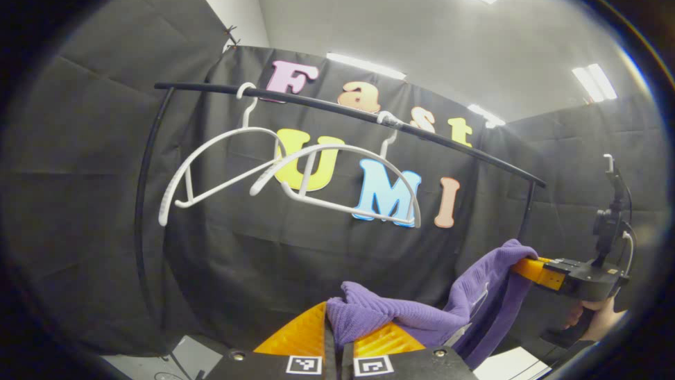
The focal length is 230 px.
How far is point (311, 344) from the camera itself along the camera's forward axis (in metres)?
0.082

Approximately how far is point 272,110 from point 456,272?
129.0 centimetres

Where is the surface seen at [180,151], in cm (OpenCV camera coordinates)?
(-78.9, -22.2, 89.9)

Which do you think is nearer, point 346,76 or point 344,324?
point 344,324

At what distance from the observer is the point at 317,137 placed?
1.063m

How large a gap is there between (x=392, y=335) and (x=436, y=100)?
1.302m

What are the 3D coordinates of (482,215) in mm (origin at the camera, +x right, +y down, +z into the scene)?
(715, 144, 918)

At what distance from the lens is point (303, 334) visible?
0.091m

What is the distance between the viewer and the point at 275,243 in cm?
88.5

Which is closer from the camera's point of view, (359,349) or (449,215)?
(359,349)

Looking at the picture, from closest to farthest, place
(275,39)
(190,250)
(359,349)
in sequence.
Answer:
(359,349) < (190,250) < (275,39)

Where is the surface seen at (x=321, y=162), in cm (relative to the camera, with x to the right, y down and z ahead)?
(-7.1, -13.8, 98.3)

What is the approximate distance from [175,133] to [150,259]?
705 millimetres

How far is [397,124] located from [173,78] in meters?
1.071

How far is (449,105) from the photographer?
106.8 centimetres

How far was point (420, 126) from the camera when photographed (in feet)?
3.458

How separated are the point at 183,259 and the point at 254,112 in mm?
911

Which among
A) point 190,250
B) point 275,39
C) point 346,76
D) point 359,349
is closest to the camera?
point 359,349

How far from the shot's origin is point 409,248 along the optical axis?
2.985ft

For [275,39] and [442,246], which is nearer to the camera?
[442,246]

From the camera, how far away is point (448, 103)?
1.070 meters

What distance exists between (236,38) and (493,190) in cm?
202.1

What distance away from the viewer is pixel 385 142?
397 millimetres
